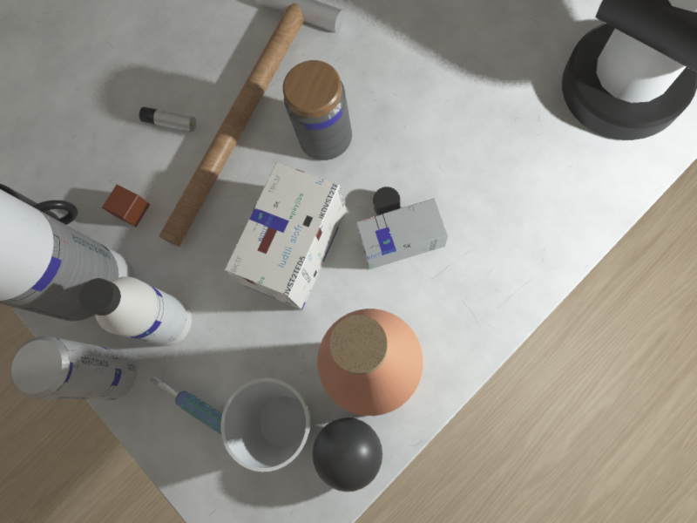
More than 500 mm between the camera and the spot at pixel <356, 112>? Yes.
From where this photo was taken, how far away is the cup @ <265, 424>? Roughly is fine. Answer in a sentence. The picture puts the cup @ <265, 424> at a depth of 572 mm.
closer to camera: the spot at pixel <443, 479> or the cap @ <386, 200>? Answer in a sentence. For the spot at pixel <443, 479> versus the cap @ <386, 200>, closer to the camera is the cap @ <386, 200>.
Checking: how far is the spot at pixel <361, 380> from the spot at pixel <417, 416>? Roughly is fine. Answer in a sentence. The straight-line distance between the spot at pixel <361, 380> and the spot at pixel <417, 416> is 242 mm.
